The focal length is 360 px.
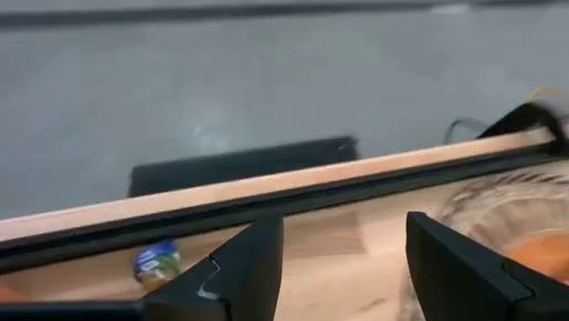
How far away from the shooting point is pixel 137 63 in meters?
1.36

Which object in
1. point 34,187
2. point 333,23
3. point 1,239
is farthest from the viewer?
point 333,23

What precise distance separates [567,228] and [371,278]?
23.1cm

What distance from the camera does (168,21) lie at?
147.5cm

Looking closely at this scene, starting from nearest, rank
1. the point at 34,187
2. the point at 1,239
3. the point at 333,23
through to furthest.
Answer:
the point at 1,239, the point at 34,187, the point at 333,23

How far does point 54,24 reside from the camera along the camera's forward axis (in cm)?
139.0

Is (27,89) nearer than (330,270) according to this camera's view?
No

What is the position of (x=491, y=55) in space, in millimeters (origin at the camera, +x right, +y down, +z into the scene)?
(1039, -526, 1718)

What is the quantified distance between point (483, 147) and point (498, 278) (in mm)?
361

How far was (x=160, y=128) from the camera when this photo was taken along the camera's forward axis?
4.161 feet

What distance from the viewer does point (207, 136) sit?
4.211 feet

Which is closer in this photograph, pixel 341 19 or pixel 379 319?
pixel 379 319

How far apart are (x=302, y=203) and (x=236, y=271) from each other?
249 mm

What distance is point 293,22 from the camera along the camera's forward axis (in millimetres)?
1587

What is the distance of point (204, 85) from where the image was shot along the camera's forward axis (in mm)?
1368

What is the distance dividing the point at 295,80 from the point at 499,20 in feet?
4.16

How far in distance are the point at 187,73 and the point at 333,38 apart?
2.148 feet

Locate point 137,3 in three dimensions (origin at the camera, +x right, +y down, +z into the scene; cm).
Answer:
(-58.9, -63.0, 149.0)

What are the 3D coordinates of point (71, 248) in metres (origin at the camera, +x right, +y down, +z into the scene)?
(-0.156, 0.065, 0.273)

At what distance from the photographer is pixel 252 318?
0.07 m

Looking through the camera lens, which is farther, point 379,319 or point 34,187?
point 34,187

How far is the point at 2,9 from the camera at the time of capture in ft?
4.55

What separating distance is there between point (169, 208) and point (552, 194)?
397mm
